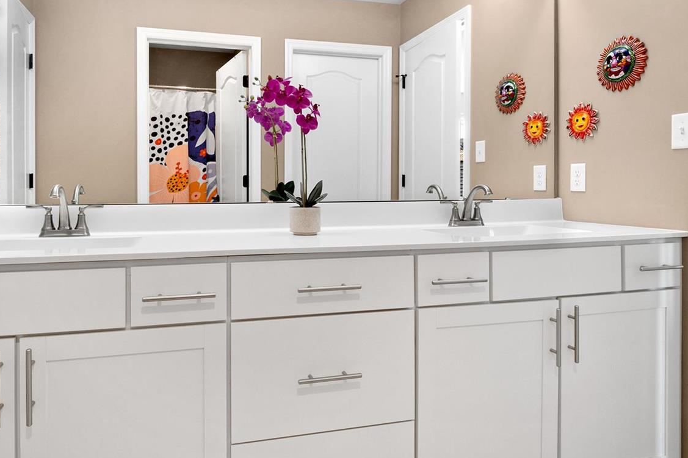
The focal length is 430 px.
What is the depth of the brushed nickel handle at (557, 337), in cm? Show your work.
Edges: (556, 308), (556, 367)
Actual size ≈ 17.9 cm
Size in the image = 367 - 308 = 59 px
Depth = focal length * actual size / size in the image = 430 * 17.9 / 59 = 130.5 cm
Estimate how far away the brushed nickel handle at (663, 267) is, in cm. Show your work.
Edges: (639, 268), (683, 266)
Actual size ≈ 14.2 cm
Size in the image = sqrt((683 - 639)^2 + (268 - 266)^2) = 44 px
Depth = focal length * actual size / size in the image = 430 * 14.2 / 44 = 138.8 cm
